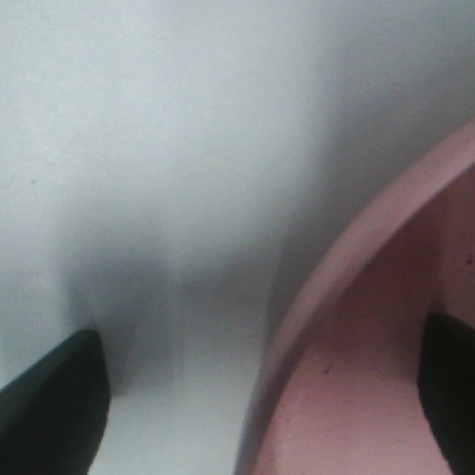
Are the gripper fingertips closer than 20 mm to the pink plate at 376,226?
No.
